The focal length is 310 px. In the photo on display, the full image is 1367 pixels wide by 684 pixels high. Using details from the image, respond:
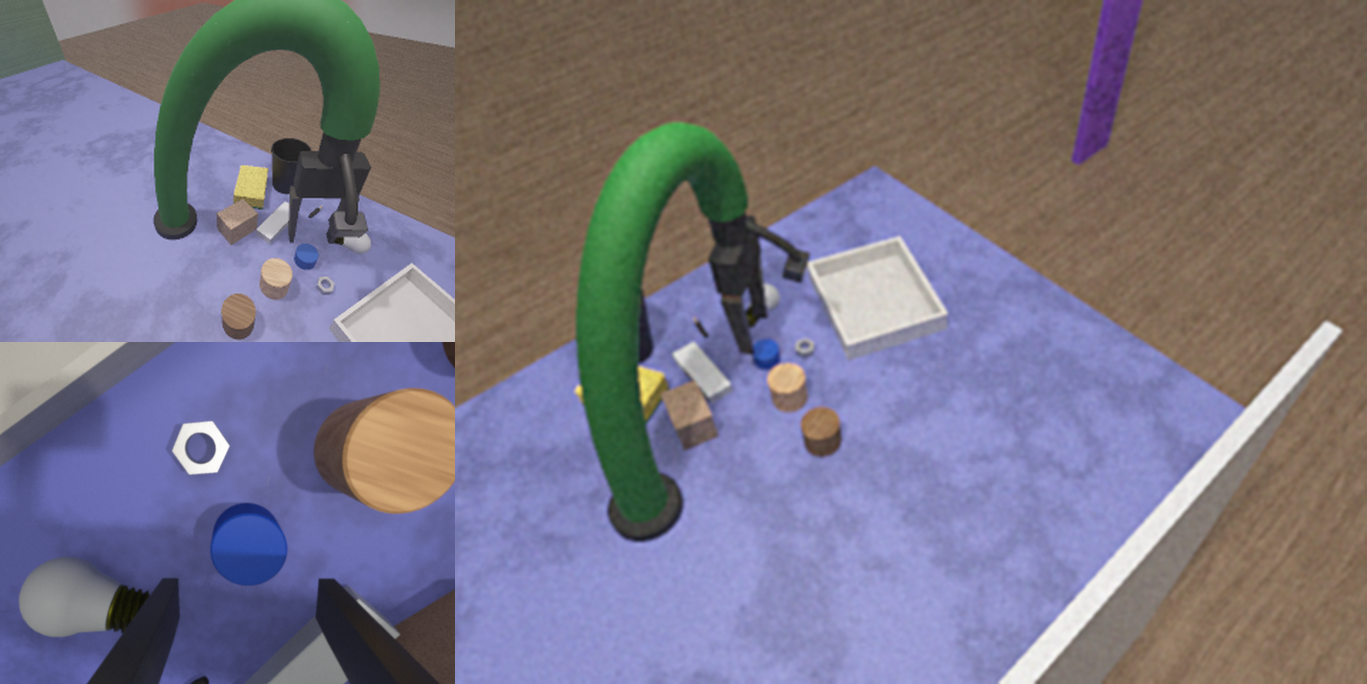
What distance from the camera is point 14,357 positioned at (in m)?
0.162

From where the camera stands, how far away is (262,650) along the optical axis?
0.208m

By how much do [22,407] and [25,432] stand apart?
2.2 centimetres

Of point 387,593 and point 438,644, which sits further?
point 387,593

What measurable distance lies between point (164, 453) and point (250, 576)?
84 mm

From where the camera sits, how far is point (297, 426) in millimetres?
172

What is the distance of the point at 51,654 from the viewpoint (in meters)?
0.210

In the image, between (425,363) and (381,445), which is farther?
(425,363)

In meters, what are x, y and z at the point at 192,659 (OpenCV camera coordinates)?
(-0.023, 0.098, 0.210)

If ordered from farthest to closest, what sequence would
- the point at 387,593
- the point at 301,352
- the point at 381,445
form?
1. the point at 387,593
2. the point at 301,352
3. the point at 381,445

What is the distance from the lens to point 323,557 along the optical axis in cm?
19.1

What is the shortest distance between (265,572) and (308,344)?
0.121 meters

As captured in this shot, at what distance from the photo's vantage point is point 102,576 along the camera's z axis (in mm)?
174

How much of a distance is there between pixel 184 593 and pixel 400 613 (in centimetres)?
13.9

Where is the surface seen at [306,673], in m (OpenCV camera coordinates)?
(0.048, 0.098, 0.190)

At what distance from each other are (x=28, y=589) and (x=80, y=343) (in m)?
0.127

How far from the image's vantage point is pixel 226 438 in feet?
0.571

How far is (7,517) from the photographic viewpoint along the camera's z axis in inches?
7.34

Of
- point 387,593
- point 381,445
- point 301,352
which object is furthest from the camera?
point 387,593

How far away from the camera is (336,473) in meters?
0.142

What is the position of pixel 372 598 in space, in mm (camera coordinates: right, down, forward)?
(92, 54, 198)

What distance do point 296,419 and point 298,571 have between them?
0.091 metres

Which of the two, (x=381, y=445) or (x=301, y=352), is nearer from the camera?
(x=381, y=445)
